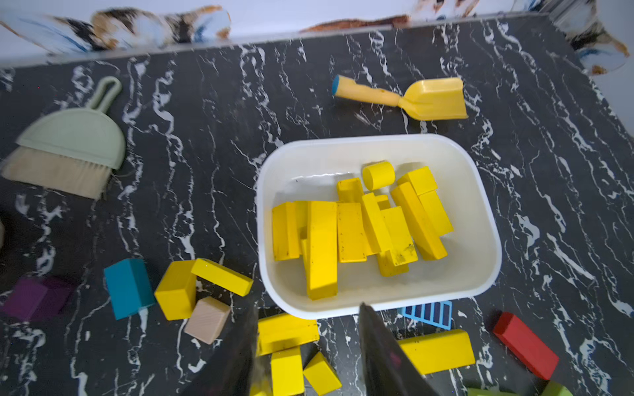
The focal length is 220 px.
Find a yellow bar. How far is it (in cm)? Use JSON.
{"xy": [437, 352], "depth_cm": 23.9}
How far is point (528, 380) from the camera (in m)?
0.252
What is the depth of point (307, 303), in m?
0.214
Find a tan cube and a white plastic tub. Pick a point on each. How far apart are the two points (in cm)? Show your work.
Tan cube: at (205, 323), depth ≈ 21.6 cm
White plastic tub: at (302, 171), depth ≈ 27.4 cm
Difference in the image plane ≈ 17.1 cm
Depth difference = 27.4 - 21.6 = 5.8 cm
Distance = sqrt(difference in the image plane^2 + depth difference^2) = sqrt(17.1^2 + 5.8^2) = 18.1 cm
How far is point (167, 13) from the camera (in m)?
0.325
